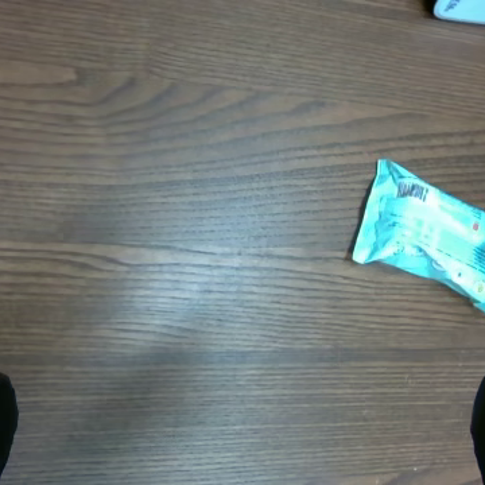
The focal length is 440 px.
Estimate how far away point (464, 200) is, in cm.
36.4
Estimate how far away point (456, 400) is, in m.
0.34
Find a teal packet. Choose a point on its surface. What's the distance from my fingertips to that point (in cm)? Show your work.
Where the fingertips would meet: pixel (233, 399), depth ≈ 9.5 cm
Teal packet: pixel (426, 233), depth ≈ 34.3 cm
Forward = object depth - fingertip depth = 34.3 - 9.5 = 24.8 cm
Right of the fingertips ≈ 14.9 cm
Down from the fingertips ≈ -4.2 cm
Straight-line distance = √(forward² + right² + down²) = √(24.8² + 14.9² + (-4.2)²) = 29.2 cm
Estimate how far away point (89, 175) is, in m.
0.29
